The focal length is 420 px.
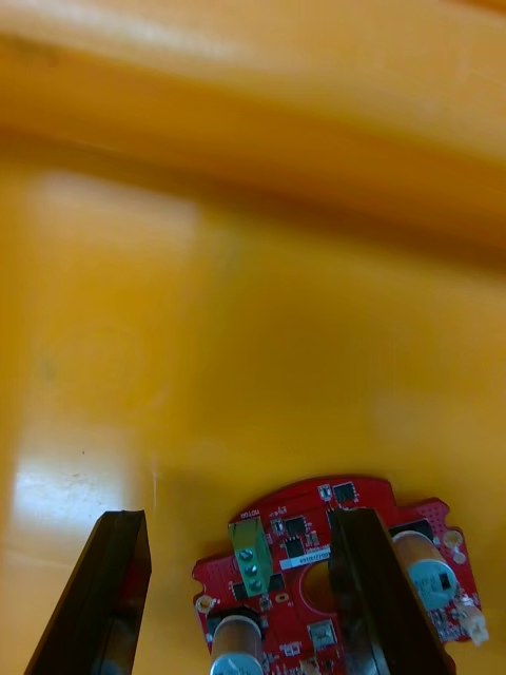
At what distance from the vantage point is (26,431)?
0.416ft

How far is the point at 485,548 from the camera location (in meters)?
0.143

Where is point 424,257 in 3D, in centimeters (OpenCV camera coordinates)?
(5.1, -2.0, 11.7)

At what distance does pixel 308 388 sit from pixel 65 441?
0.252 feet

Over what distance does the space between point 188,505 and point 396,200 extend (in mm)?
113

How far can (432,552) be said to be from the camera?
121 mm

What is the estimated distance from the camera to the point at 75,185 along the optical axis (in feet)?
0.360

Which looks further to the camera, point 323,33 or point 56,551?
point 56,551

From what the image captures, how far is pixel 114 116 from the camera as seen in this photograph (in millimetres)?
106

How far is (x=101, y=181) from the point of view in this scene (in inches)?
4.32

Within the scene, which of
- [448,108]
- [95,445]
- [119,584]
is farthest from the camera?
[95,445]

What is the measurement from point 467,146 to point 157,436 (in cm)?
12.1

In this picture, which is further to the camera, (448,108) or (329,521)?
(329,521)

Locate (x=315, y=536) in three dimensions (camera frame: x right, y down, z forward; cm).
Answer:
(2.3, 6.7, 13.3)

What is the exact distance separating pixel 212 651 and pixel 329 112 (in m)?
0.161

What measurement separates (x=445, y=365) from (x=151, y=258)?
0.304 ft

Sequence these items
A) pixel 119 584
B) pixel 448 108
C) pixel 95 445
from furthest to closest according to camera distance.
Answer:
pixel 95 445
pixel 448 108
pixel 119 584

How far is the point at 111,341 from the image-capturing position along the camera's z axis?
0.120 metres

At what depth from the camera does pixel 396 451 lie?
0.132 meters

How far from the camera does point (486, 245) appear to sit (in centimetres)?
11.6

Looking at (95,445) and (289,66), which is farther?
(95,445)

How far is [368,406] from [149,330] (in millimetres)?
70

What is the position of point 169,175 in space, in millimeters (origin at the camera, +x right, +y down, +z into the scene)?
(-20, -40, 110)
